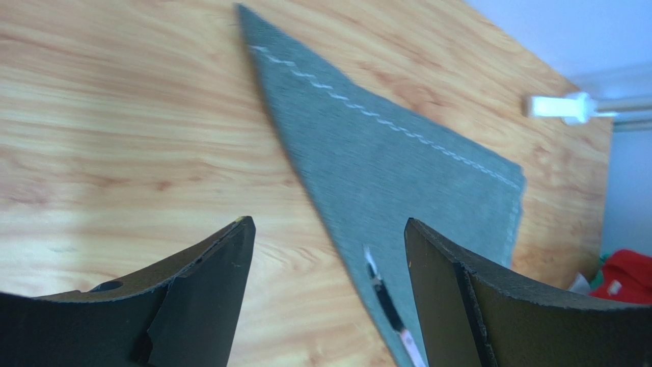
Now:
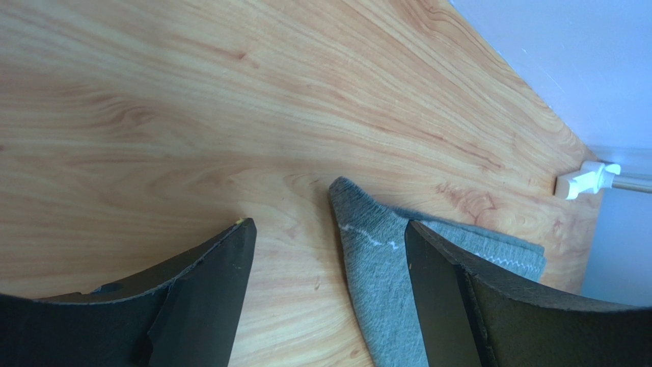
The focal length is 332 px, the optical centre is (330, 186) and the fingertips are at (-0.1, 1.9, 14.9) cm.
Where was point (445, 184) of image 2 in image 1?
[370, 63]
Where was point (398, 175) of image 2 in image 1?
[310, 40]
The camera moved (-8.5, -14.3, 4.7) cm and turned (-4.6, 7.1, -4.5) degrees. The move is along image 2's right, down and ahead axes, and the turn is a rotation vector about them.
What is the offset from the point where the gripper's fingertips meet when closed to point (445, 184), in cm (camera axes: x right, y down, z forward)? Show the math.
Match in image 1: (370, 63)
Lens distortion: small
Without the rotation = (370, 63) rotated by (4.6, -7.1, 4.5) degrees = (340, 35)
Shift in y = 35 - 184 = -149 px
Pixels from centre = 35 - 186 = -151 px
Depth = (focal length * move down - pixels from centre * move ahead) / shift = (332 * (-14.3) - (-151) * 4.7) / (-149) = (-4747.6 - (-709.7)) / (-149) = -4037.9 / (-149) = 27.1 cm
Right of the camera = (x - centre x) * depth / focal length = (445 - 330) * 27.1 / 332 = 9.4 cm
Down from the camera = (y - centre y) * depth / focal length = (184 - 186) * 27.1 / 332 = -0.2 cm
Offset = (right, down, depth) - fingertips = (9.4, -0.2, 27.1) - (-0.1, 1.9, 14.9) = (9.5, -2.1, 12.2) cm
Would the fingertips close on that exact spot? no
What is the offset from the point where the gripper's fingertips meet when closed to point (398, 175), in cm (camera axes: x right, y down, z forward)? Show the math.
Match in image 1: (310, 40)
Lens distortion: small
Without the rotation = (310, 40) rotated by (4.6, -7.1, 4.5) degrees = (280, 2)
Shift in y = 2 - 175 = -173 px
Pixels from centre = 2 - 186 = -184 px
Depth = (focal length * move down - pixels from centre * move ahead) / shift = (332 * (-14.3) - (-184) * 4.7) / (-173) = (-4747.6 - (-864.8)) / (-173) = -3882.8 / (-173) = 22.4 cm
Right of the camera = (x - centre x) * depth / focal length = (398 - 330) * 22.4 / 332 = 4.6 cm
Down from the camera = (y - centre y) * depth / focal length = (175 - 186) * 22.4 / 332 = -0.7 cm
Offset = (right, down, depth) - fingertips = (4.6, -0.7, 22.4) - (-0.1, 1.9, 14.9) = (4.7, -2.6, 7.5) cm
Would the fingertips close on that exact spot? no
